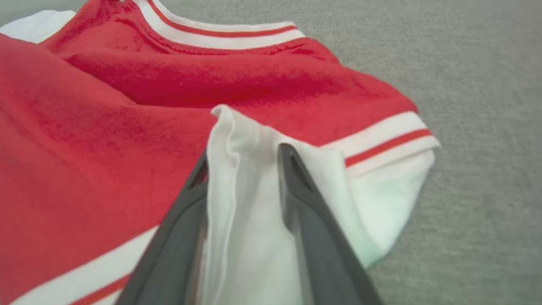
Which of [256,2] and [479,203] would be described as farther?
[256,2]

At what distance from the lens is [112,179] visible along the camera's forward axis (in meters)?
0.11

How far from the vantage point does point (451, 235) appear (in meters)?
0.09

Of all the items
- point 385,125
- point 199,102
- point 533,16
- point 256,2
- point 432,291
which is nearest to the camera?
point 432,291

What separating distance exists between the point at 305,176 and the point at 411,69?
9.0 cm

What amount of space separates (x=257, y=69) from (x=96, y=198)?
0.288ft

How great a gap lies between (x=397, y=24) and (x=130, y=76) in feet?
0.51

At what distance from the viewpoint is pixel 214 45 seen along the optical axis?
0.490ft

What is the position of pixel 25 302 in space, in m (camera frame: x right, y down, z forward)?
(-0.077, 0.047, 0.080)

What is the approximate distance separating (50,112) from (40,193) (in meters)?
0.04

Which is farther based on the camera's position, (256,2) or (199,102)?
(256,2)

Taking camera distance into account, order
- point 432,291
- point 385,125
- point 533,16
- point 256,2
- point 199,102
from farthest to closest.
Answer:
point 256,2 → point 533,16 → point 199,102 → point 385,125 → point 432,291

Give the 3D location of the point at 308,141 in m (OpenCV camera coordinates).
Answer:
(0.014, -0.004, 0.108)

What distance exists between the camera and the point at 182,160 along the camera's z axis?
11.4cm

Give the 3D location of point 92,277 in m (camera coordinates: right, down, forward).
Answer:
(-0.059, 0.042, 0.087)

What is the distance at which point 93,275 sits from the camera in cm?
8.7

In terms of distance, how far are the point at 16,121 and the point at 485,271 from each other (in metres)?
0.20

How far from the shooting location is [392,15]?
0.560 feet

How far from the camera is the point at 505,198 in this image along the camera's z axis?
95 mm

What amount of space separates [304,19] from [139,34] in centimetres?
11.6

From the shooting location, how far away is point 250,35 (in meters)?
0.15

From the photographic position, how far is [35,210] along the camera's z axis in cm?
10.3
